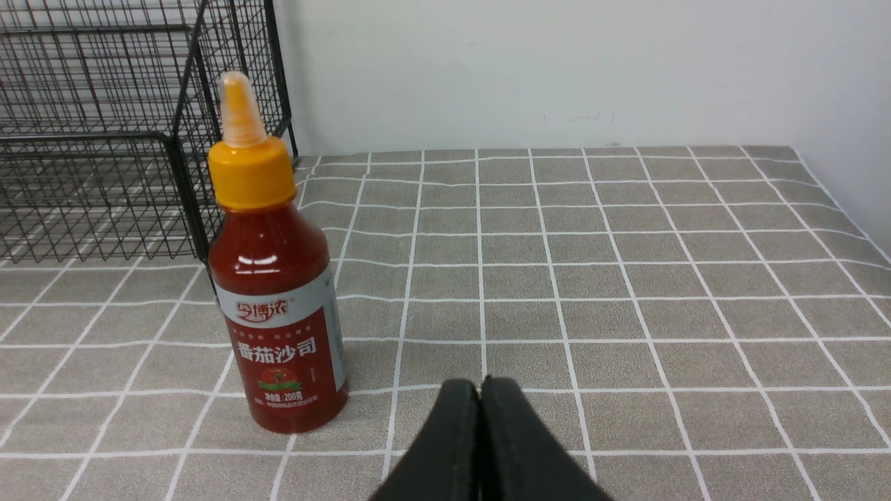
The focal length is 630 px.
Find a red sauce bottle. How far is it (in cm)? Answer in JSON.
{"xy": [273, 279], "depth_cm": 27.3}
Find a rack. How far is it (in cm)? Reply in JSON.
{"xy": [113, 63], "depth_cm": 54.5}
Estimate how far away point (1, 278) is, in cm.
43.4
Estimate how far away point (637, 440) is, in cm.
31.9
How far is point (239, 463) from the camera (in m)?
0.309
